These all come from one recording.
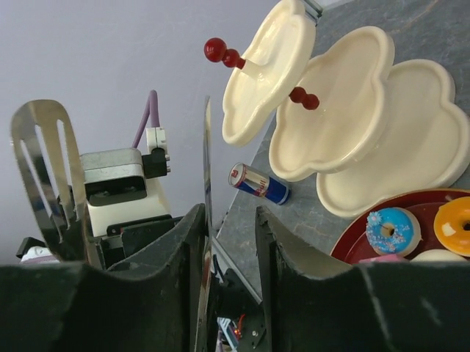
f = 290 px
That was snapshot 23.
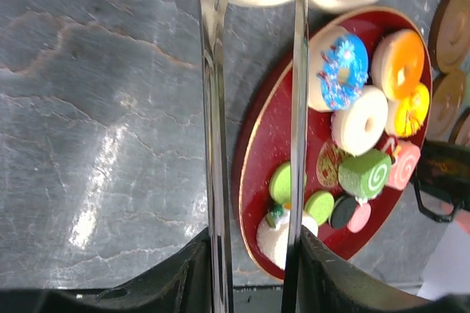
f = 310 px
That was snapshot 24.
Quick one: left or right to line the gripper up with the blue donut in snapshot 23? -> Right
